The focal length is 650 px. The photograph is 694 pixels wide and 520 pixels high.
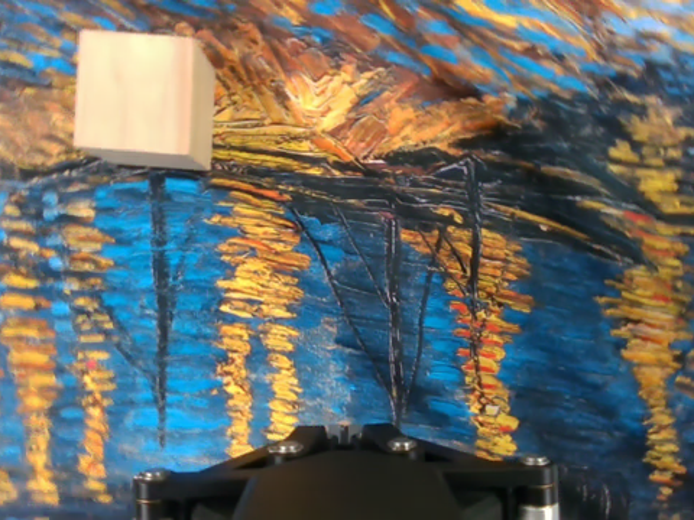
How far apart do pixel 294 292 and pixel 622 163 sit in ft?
0.715

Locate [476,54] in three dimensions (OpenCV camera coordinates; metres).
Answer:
(0.076, -0.121, 0.387)

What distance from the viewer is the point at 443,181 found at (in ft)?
1.321

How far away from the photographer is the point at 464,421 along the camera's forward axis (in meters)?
0.403

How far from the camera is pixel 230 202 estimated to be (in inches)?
15.72

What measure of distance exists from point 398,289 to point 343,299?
0.113 ft

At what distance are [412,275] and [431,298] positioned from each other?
18mm

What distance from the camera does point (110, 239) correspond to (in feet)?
1.306

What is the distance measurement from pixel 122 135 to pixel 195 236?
0.081 meters

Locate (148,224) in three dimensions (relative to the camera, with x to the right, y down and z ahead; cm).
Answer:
(-12.1, -2.2, 39.9)

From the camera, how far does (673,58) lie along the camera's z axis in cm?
40.8

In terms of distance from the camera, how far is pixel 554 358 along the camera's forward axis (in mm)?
405

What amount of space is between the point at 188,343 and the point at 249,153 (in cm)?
12.2

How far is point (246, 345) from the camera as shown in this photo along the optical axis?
1.313ft

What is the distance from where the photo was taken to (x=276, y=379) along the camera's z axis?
0.401 metres

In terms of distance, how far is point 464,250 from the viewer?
15.83 inches

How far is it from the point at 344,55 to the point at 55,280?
0.223m

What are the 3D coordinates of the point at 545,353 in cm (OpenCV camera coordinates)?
(12.3, 5.8, 40.4)
